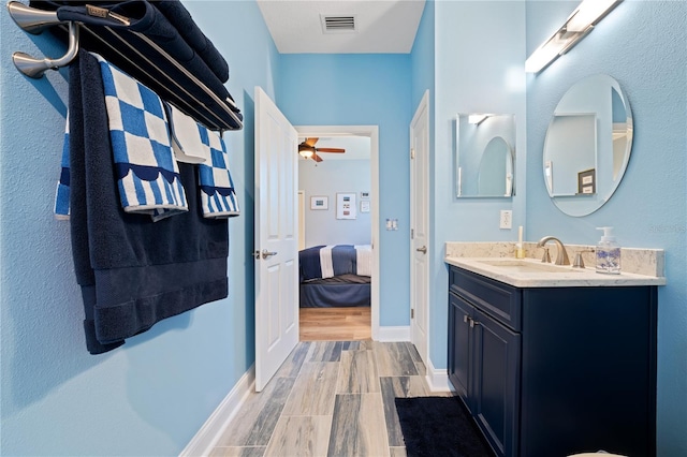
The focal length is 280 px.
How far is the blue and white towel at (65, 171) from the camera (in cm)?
70.3
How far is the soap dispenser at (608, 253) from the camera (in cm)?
124.8
